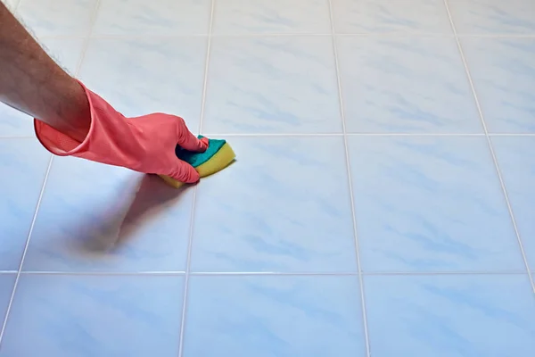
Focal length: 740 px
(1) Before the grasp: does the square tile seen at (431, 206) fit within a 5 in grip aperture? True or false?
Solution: False.
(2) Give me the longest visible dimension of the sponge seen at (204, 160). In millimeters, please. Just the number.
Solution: 104
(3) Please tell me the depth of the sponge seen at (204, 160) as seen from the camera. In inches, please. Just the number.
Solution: 40.0
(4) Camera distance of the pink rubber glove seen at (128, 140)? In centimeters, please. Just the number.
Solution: 89.2
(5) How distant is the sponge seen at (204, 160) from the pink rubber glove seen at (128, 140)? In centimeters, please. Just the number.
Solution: 15.1
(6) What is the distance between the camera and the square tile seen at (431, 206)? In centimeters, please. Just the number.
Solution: 100.2
